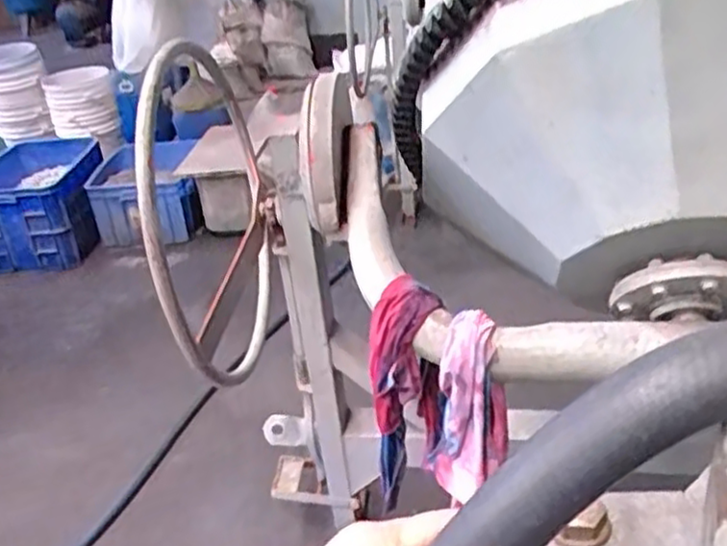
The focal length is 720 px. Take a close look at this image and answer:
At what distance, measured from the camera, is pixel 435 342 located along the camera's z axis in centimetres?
105.2

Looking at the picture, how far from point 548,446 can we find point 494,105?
0.863 m

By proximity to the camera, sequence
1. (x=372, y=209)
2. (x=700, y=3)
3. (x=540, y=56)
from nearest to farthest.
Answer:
(x=700, y=3) → (x=540, y=56) → (x=372, y=209)

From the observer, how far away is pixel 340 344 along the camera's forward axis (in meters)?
1.467

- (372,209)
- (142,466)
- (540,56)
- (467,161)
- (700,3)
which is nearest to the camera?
(700,3)

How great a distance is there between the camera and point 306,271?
4.534 ft

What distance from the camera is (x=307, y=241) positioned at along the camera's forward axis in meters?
1.334

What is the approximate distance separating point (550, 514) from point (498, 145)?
2.900ft

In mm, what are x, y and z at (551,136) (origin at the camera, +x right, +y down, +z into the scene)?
(259, -187, 987)

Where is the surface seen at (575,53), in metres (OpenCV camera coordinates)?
(0.272, -0.282, 0.921)

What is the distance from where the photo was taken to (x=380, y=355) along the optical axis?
1.081m

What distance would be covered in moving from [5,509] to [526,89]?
1706 millimetres

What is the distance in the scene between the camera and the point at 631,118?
0.927 metres

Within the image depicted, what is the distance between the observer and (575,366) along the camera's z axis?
3.338ft

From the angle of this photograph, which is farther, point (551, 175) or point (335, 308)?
point (335, 308)

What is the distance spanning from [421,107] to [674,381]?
1.045 meters

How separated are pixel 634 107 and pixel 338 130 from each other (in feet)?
1.679

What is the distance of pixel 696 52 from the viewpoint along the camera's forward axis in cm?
87.2

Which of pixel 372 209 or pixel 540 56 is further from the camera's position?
pixel 372 209

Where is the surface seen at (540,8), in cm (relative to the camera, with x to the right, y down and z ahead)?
(24.1, -36.1, 97.5)

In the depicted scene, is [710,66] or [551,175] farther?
[551,175]

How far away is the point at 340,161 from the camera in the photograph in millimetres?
1257

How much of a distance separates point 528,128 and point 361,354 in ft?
2.145
